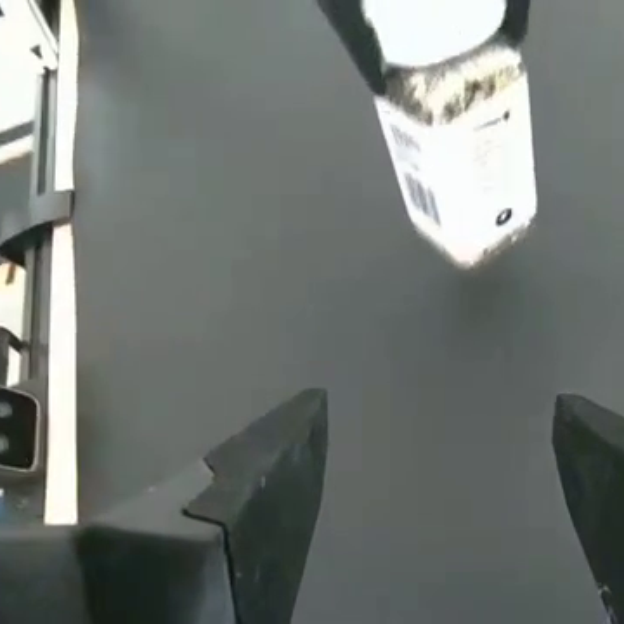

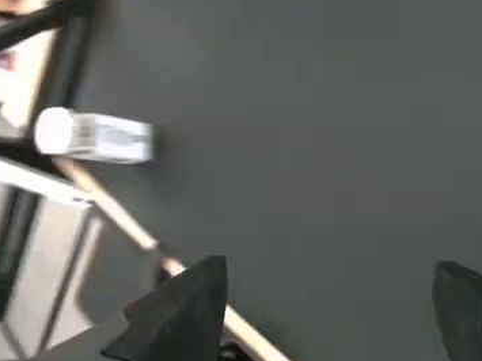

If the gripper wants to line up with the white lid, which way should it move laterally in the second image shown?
Left

